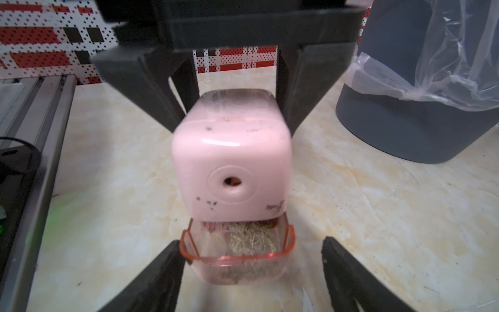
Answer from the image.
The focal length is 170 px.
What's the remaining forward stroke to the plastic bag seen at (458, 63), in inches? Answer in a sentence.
Ignoring sideways offset, the plastic bag seen at (458, 63) is ahead of the fingertips along the gripper's axis by 4.6 in.

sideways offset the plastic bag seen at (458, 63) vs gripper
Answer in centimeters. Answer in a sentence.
The arm's lateral step to align the jaws with the plastic bag seen at (458, 63) is 18.9 cm right.

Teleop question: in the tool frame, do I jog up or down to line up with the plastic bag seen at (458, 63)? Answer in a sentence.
To aim directly at the plastic bag seen at (458, 63), the end effector must shift, in its own frame, up.

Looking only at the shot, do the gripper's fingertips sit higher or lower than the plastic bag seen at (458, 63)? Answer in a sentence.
In the shot, the gripper's fingertips appear lower than the plastic bag seen at (458, 63).

